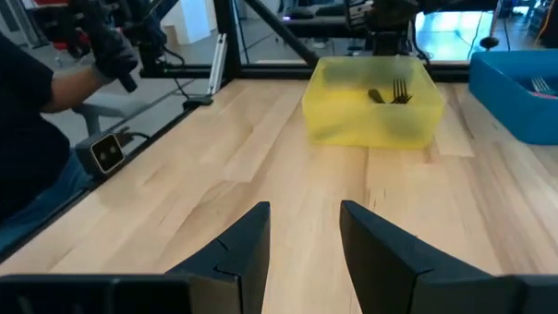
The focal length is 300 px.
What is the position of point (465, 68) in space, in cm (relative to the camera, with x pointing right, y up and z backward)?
(40.4, 19.1, -64.3)

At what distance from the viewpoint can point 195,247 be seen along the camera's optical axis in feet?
0.928

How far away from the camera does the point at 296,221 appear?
1.002 ft

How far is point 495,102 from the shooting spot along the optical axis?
0.471 metres

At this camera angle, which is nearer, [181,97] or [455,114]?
[455,114]

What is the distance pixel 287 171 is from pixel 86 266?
233 millimetres

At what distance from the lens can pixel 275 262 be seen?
0.858 feet

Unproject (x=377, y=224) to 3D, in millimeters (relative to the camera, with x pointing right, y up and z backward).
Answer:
(27, -19, -82)

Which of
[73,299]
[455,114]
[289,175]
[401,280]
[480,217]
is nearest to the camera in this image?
[73,299]

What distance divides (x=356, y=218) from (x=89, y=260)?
0.941 ft

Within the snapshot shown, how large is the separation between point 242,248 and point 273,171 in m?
0.317

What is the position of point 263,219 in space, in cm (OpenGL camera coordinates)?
(-0.4, -1.8, -8.6)

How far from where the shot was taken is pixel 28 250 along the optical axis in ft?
0.968

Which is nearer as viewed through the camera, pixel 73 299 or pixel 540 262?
pixel 73 299

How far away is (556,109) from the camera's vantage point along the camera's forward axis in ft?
1.170

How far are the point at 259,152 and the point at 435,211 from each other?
236mm

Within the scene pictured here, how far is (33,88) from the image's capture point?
24.79 inches

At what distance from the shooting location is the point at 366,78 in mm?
604

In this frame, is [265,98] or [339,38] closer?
[265,98]

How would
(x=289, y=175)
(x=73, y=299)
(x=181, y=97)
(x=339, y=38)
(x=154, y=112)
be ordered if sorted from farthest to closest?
(x=339, y=38), (x=181, y=97), (x=154, y=112), (x=289, y=175), (x=73, y=299)

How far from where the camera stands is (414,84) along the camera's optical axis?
0.531m

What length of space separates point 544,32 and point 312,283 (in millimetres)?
4974

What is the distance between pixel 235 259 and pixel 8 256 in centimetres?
35.0
